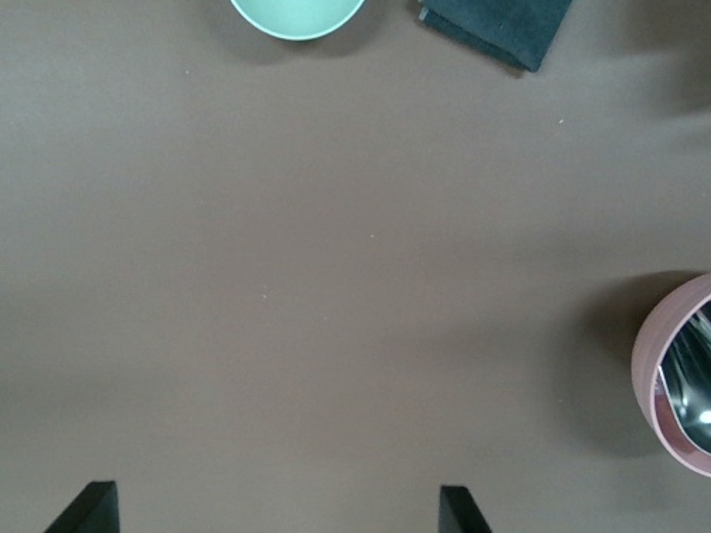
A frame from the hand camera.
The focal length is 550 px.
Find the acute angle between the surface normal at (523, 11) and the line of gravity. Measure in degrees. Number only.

6

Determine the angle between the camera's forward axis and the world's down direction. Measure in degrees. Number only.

13

